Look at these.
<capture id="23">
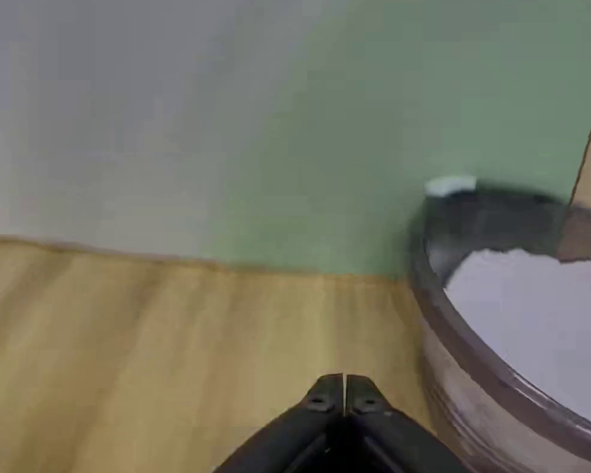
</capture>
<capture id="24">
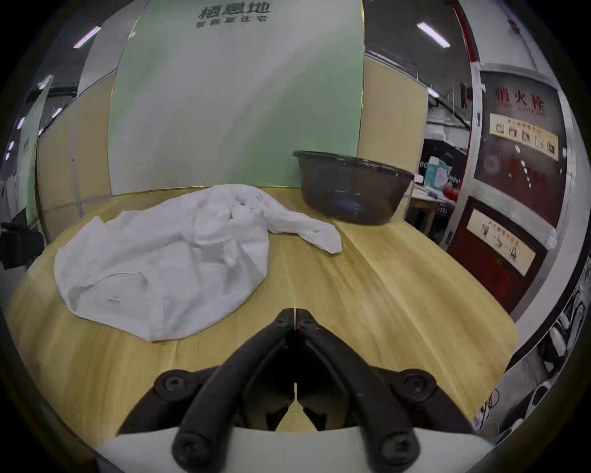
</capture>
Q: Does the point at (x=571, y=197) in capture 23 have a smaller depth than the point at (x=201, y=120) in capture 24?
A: yes
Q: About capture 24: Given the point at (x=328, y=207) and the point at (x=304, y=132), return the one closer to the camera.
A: point at (x=328, y=207)
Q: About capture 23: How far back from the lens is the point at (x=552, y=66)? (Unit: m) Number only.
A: 0.305
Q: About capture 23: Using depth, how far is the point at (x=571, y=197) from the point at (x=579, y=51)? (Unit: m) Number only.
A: 0.212
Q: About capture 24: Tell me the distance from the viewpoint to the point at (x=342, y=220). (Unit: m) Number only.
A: 0.427
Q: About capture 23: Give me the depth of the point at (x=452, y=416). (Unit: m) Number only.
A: 0.240
